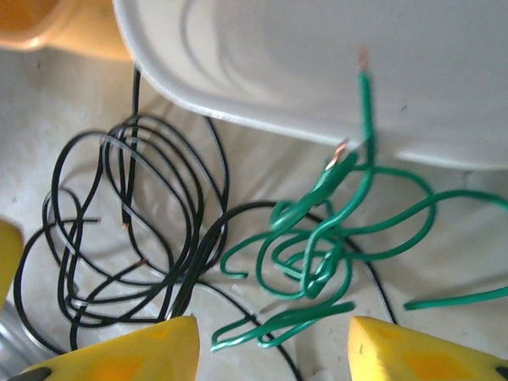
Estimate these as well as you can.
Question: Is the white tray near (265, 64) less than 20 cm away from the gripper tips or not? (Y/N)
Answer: Y.

